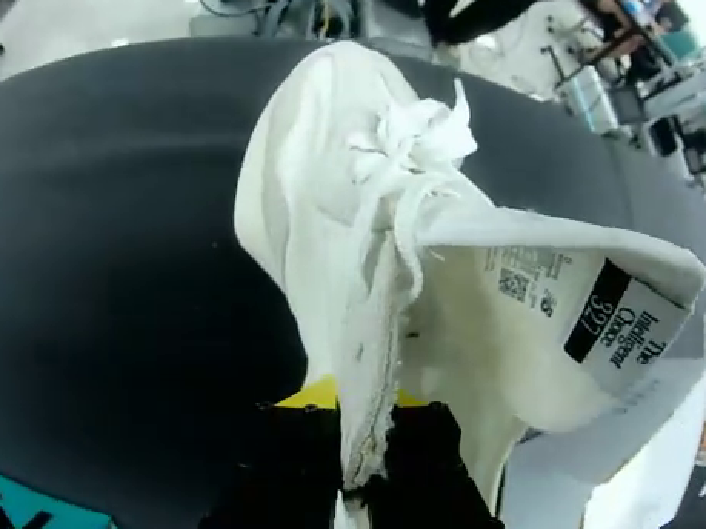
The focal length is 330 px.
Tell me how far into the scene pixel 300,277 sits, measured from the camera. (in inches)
4.9 in
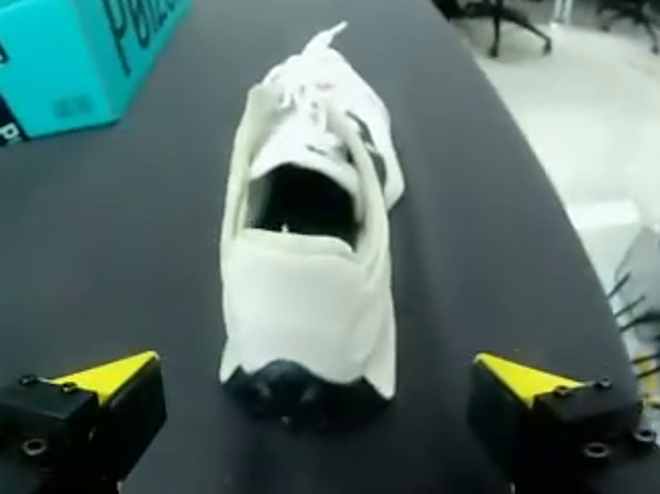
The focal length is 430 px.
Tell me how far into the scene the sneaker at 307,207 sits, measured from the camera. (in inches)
9.0 in
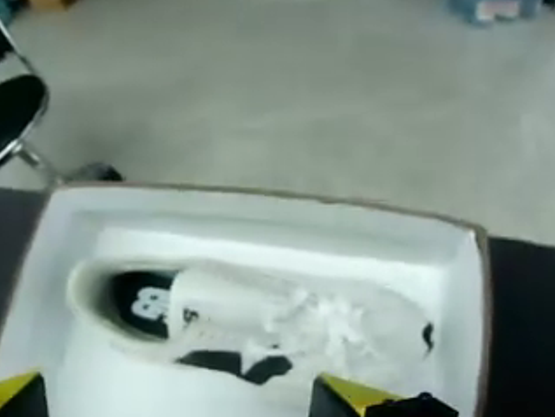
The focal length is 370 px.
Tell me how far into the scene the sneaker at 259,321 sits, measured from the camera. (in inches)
9.7 in
